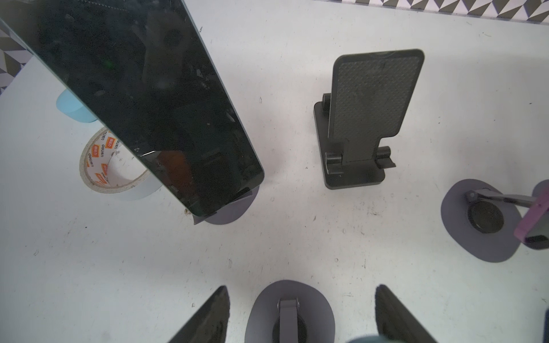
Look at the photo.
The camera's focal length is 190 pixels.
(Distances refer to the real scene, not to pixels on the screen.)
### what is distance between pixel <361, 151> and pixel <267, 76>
approx. 18.8 centimetres

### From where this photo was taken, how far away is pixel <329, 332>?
approx. 18.3 centimetres

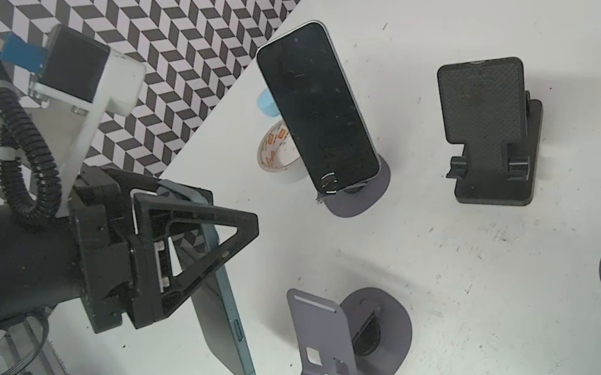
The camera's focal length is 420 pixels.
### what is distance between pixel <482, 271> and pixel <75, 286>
approx. 29.4 centimetres

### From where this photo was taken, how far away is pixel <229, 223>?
approx. 26.5 centimetres

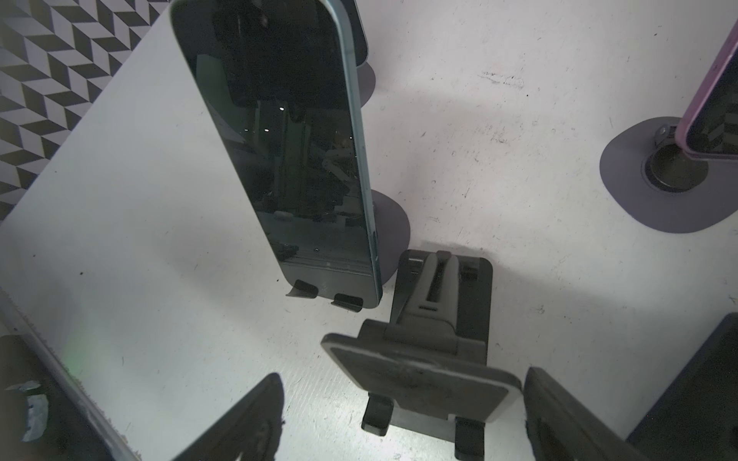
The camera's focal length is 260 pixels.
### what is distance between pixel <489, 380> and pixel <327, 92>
approx. 10.5 centimetres

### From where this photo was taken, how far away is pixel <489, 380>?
approx. 7.8 centimetres

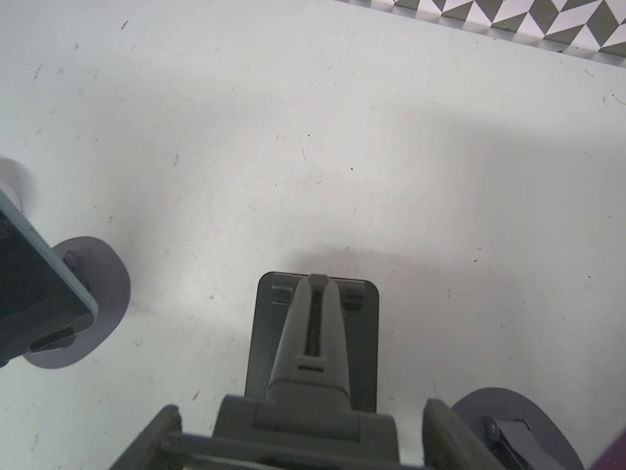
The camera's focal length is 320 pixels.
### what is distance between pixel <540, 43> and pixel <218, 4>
approx. 31.9 centimetres

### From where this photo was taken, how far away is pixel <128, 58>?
approx. 30.6 centimetres

